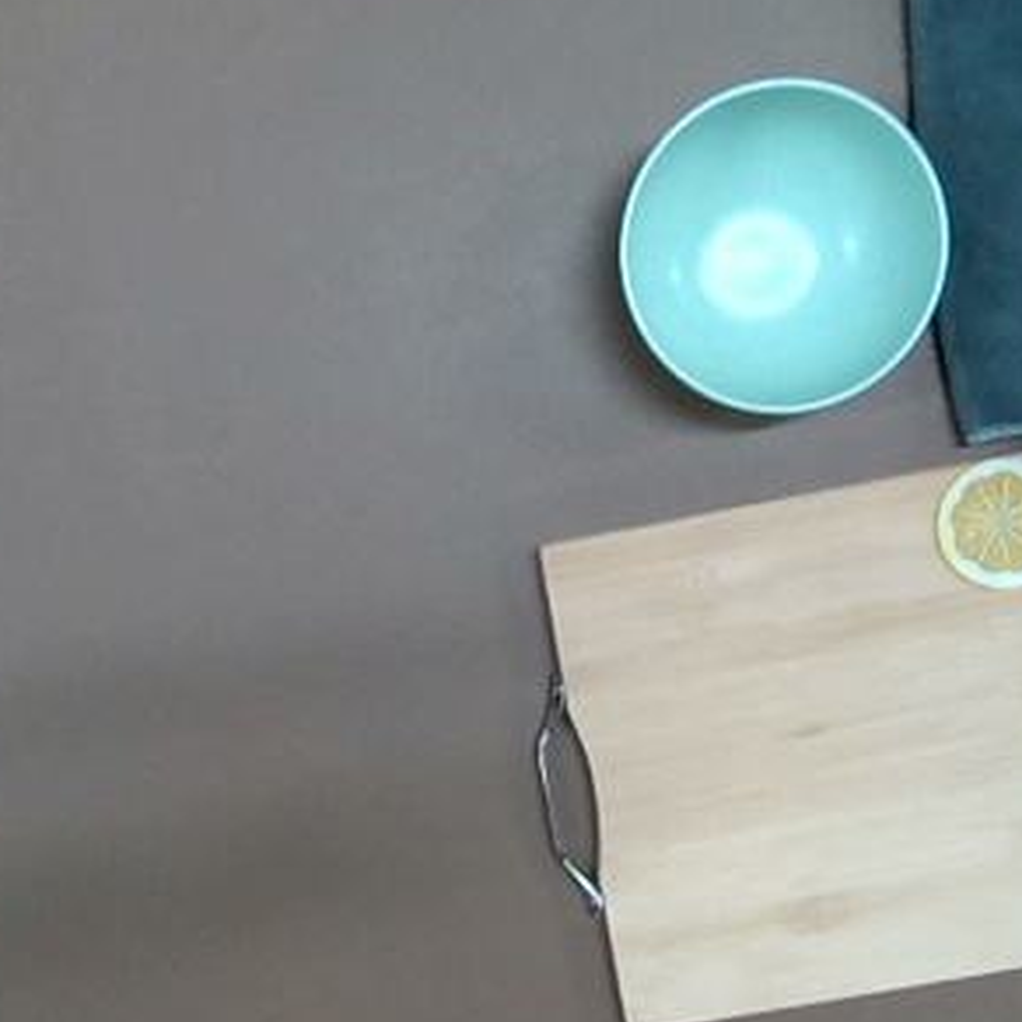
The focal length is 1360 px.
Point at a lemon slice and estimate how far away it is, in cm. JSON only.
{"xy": [1006, 512], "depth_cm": 60.1}
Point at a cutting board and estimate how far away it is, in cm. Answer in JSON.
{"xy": [841, 740], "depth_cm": 61.9}
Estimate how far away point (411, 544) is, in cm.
62.3
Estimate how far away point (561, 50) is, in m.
0.59
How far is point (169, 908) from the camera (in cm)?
65.1
